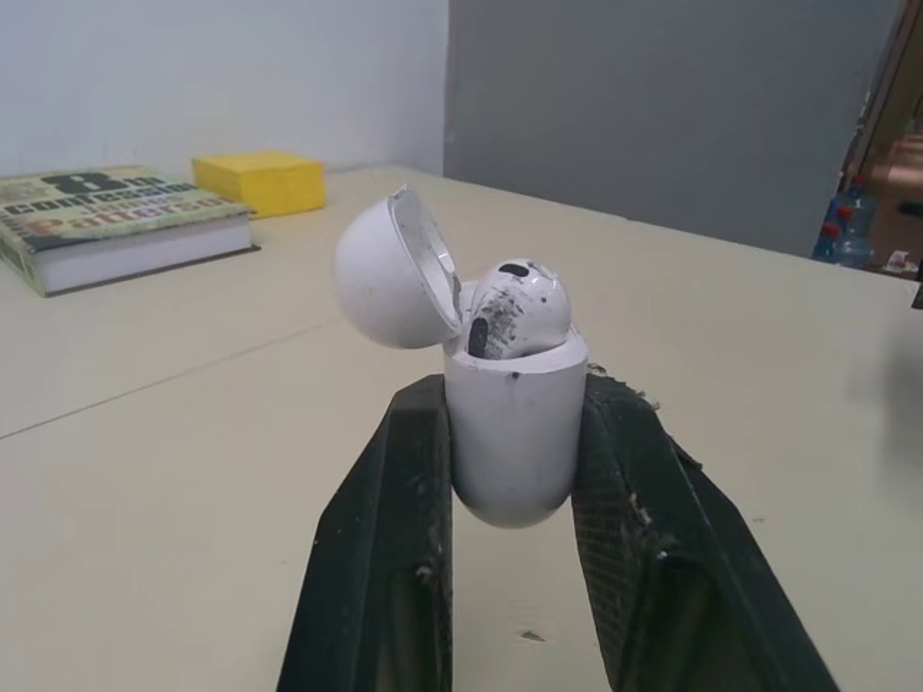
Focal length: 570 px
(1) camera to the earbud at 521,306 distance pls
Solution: 7.4 centimeters
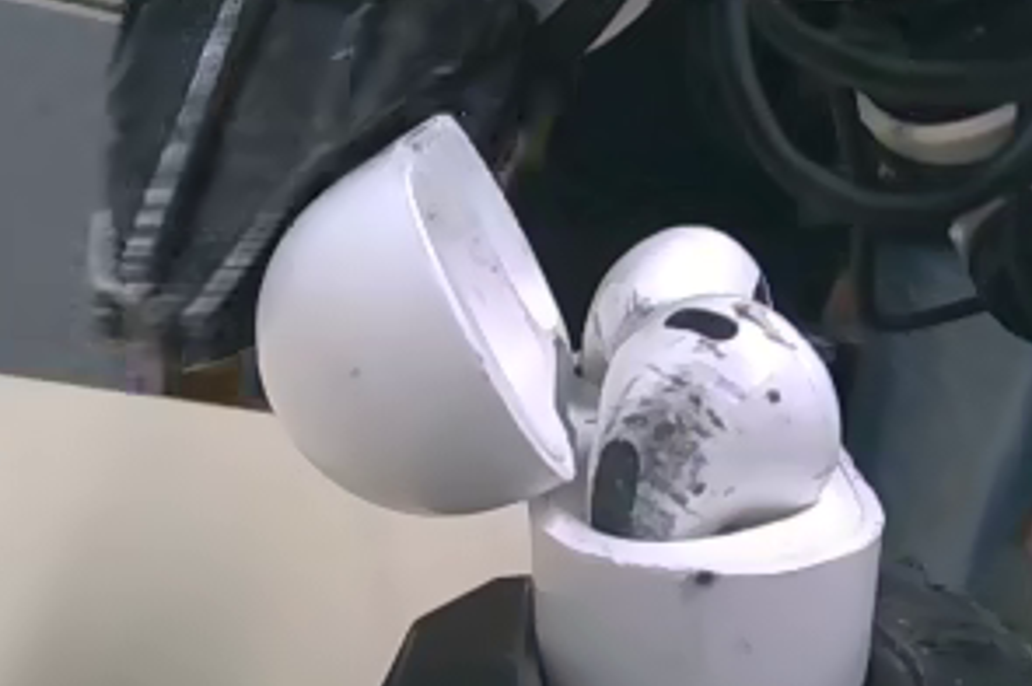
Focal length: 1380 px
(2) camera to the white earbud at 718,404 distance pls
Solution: 7.4 centimeters
